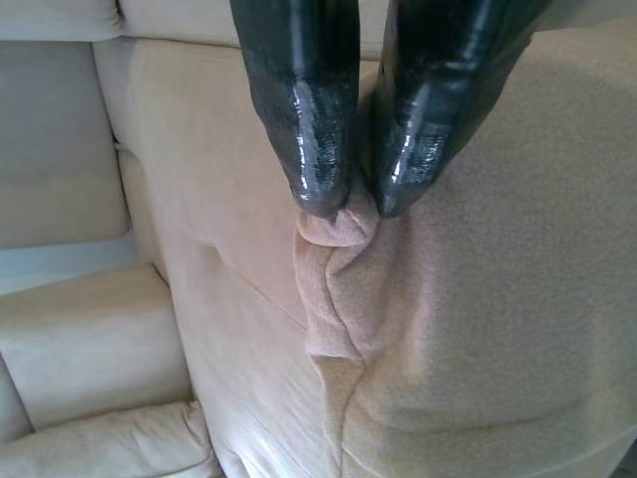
Q: depth of the spot at (349, 258)
In mm, please.
A: Roughly 107 mm.
Q: In terms of distance from the camera, does the spot at (475, 233) exceed the spot at (324, 377)? Reply YES or NO.
A: NO.
Q: Taking the spot at (230, 257) as the reference, how far behind it is the spot at (249, 412) in depth? In mm, please.
A: Roughly 143 mm.
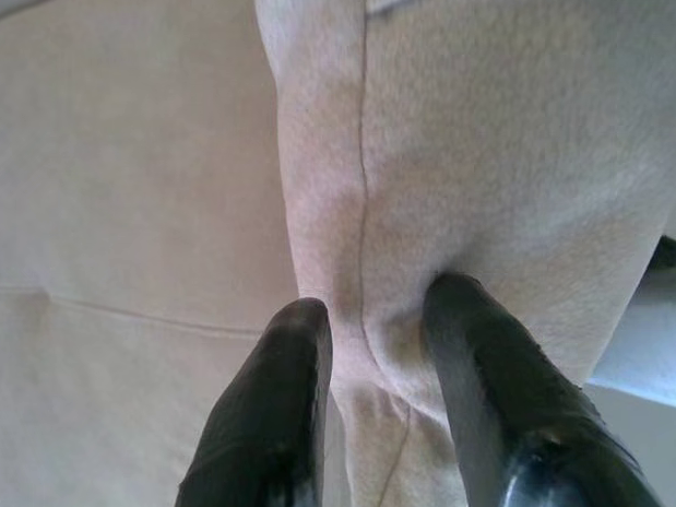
Q: depth of the spot at (49, 380)
In mm, please.
A: Roughly 416 mm.
Q: In terms of distance from the camera, does the spot at (387, 320) exceed the spot at (247, 302)? Reply YES or NO.
A: NO.
Q: Taking the spot at (146, 344) as the reference, how far behind it is the spot at (35, 344) in depth? In mm, please.
A: Roughly 85 mm.
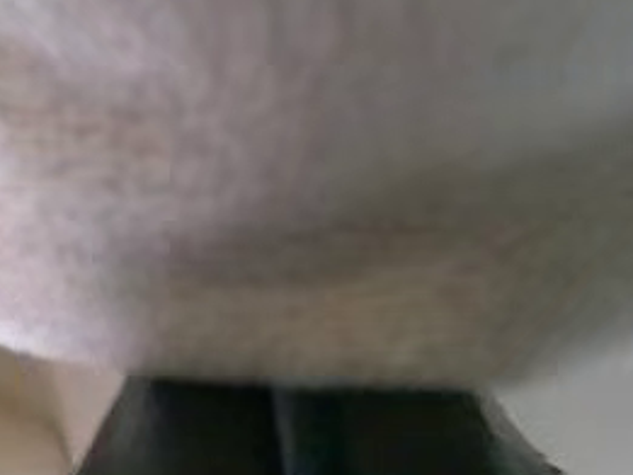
Q: depth of the spot at (248, 212)
In mm, please.
A: Roughly 59 mm.
